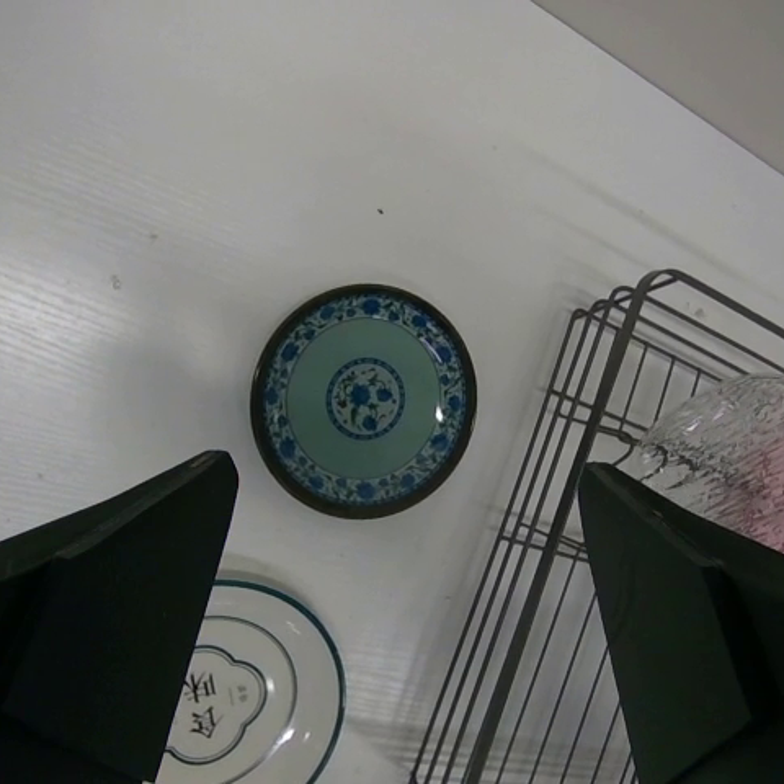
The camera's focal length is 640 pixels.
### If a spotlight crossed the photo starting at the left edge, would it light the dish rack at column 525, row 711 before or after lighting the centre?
after

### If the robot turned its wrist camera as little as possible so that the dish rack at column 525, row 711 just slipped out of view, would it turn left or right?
left

